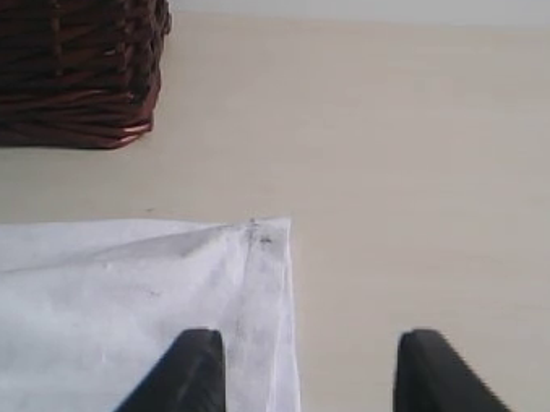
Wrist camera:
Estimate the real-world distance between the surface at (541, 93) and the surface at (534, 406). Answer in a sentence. A straight line from the surface at (541, 93) to the surface at (534, 406) would be 0.319 m long.
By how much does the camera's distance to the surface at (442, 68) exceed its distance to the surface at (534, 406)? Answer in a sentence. The distance from the camera to the surface at (442, 68) exceeds that to the surface at (534, 406) by 0.278 m.
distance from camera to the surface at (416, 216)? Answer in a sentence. The surface at (416, 216) is at a depth of 0.467 m.
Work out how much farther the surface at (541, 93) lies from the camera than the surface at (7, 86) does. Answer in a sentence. Taking the surface at (7, 86) as the reference, the surface at (541, 93) is farther away by 0.115 m.
